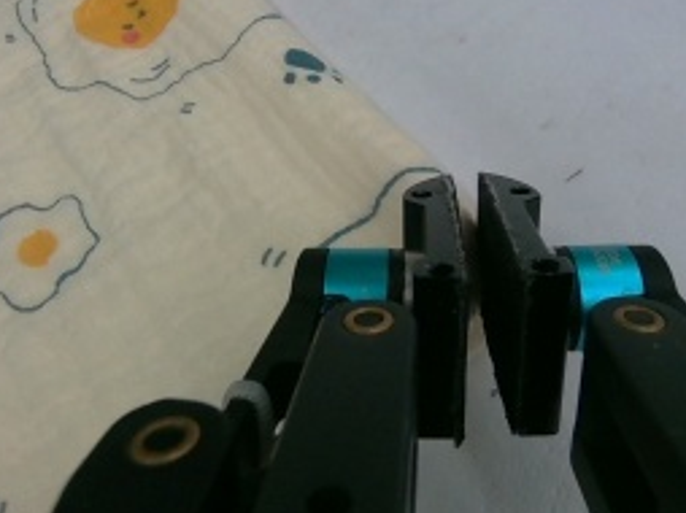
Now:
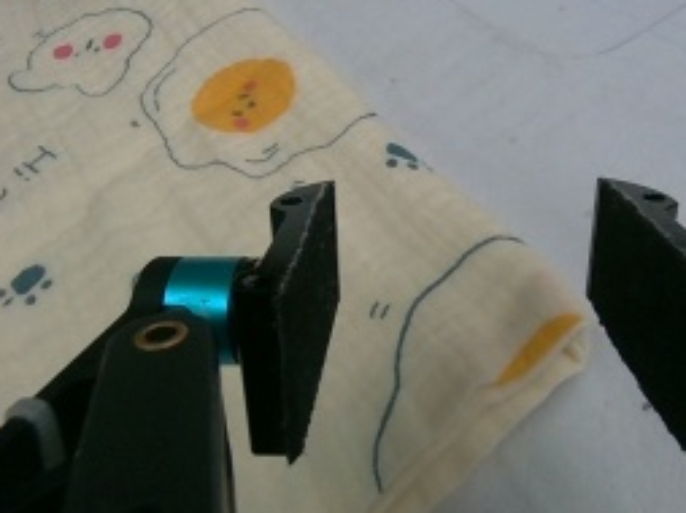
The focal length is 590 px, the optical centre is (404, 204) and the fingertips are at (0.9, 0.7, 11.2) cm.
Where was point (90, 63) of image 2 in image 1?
out of view
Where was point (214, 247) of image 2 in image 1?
[90, 182]
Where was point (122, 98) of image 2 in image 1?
out of view
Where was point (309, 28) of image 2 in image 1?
out of view
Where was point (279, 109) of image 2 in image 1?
[167, 15]
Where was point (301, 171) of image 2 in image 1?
[192, 91]
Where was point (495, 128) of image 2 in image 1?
[442, 25]
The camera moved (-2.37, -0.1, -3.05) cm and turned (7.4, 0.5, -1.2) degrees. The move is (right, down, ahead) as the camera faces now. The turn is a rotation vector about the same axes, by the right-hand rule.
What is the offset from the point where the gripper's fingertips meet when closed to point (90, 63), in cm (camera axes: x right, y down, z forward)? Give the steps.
Same point in image 1: out of view, so can't triangulate
Depth ≈ 23.9 cm
Right of the camera = (x − centre x) × depth ÷ focal length = (90 − 404) × 23.9 ÷ 590 = -12.7 cm
Down from the camera = (y − centre y) × depth ÷ focal length = (63 − 204) × 23.9 ÷ 590 = -5.7 cm
From the fingertips = (right, down, depth) − fingertips = (-12.7, -5.7, 23.9) − (0.9, 0.7, 11.2) = (-13.6, -6.4, 12.7) cm
Between the fingers? no
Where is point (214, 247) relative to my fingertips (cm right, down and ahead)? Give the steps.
Same point in image 1: (90, 182)
Lens distortion: small
Corrected for the turn = (90, 182) rotated by (-7.4, -0.5, 1.2) degrees = (82, 252)
Shift in x = 82 − 214 = -132 px
Pixels from centre = 82 − 404 = -322 px
Depth = (focal length × move right − pixels from centre × move ahead) ÷ shift = (590 × (-2.37) − (-322) × (-3.05)) ÷ (-132) = (-1398.3 − 982.1) ÷ (-132) = -2380.4 ÷ (-132) = 18.0 cm
Right of the camera = (x − centre x) × depth ÷ focal length = (214 − 404) × 18.0 ÷ 590 = -5.8 cm
Down from the camera = (y − centre y) × depth ÷ focal length = (247 − 204) × 18.0 ÷ 590 = 1.3 cm
From the fingertips = (right, down, depth) − fingertips = (-5.8, 1.3, 18.0) − (0.9, 0.7, 11.2) = (-6.7, 0.6, 6.8) cm
Between the fingers? no
